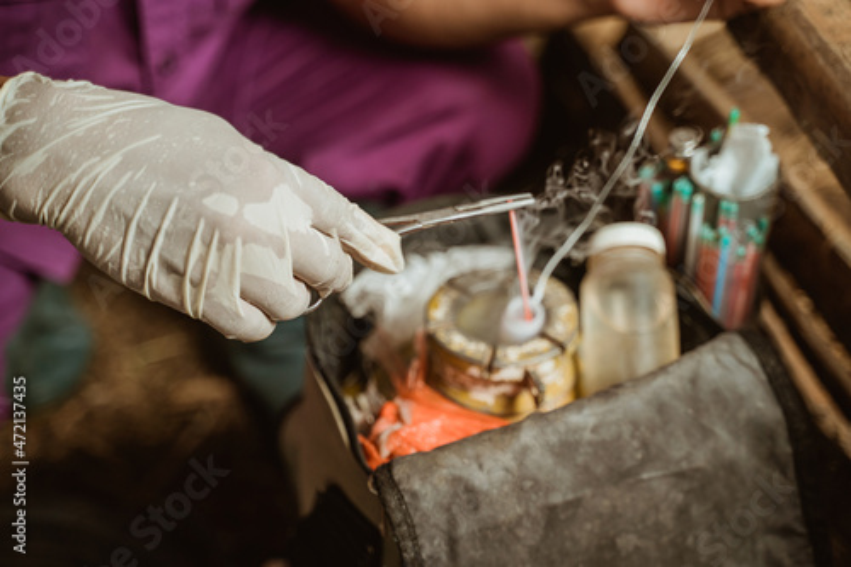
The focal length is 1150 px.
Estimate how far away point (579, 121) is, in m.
0.810
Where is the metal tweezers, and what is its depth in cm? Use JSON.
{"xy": [446, 218], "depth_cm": 55.5}
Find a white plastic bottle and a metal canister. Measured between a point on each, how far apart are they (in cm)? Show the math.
White plastic bottle: pixel (627, 307), depth ≈ 63.3 cm
Metal canister: pixel (492, 360), depth ≈ 60.8 cm
Difference across the image ≈ 8.0 cm
Depth difference = 63.3 − 60.8 = 2.5 cm
Total distance = √(difference across the image² + depth difference²) = √(8.0² + 2.5²) = 8.4 cm
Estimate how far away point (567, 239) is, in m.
0.688
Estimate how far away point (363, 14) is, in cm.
72.5
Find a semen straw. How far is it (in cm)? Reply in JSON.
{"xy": [521, 266], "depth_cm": 61.4}
